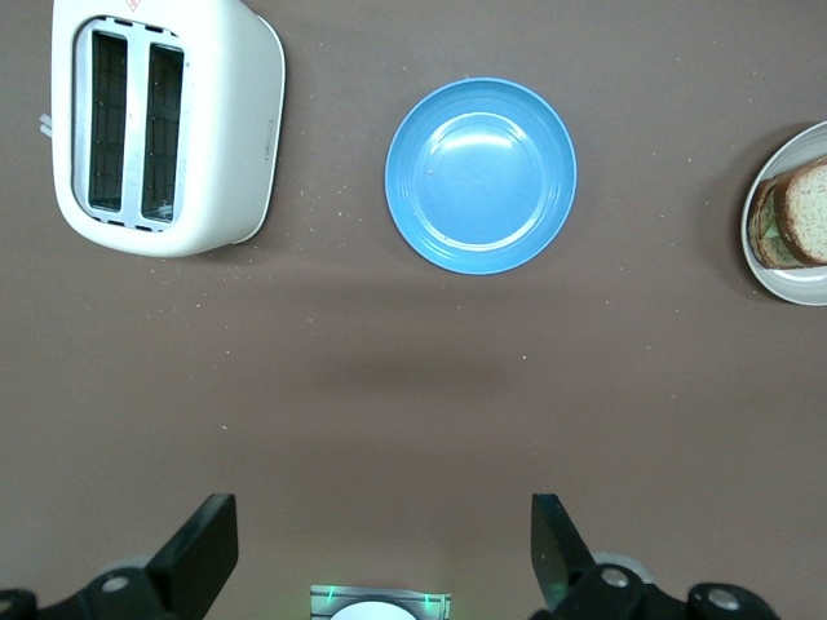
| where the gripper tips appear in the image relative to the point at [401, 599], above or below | above |
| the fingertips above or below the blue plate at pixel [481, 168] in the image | below |
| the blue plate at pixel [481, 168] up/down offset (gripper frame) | 0.19 m up |
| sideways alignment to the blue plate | 0.08 m to the right |
